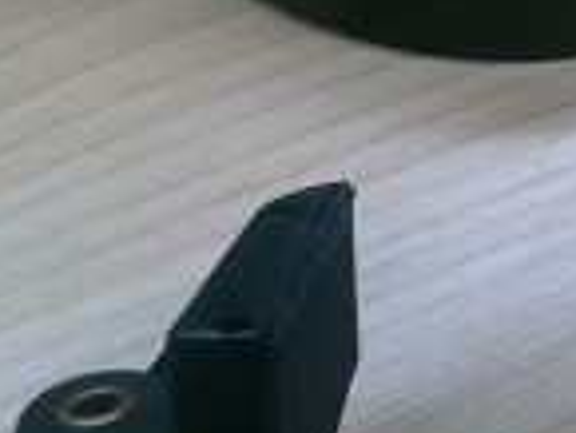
Query: I need the actual distance from the spot at <450, 105> to the spot at <144, 303>, not the on-screen one. Answer in centimeters. A rough figure will do.
Result: 6 cm
Query: What depth would a depth sensor at the camera report for the spot at <41, 204>? Answer in centimeters. A rough figure will do.
Result: 14 cm
Query: What depth would a depth sensor at the camera report for the spot at <399, 236>? Answer in centimeters. A rough figure will do.
Result: 13 cm
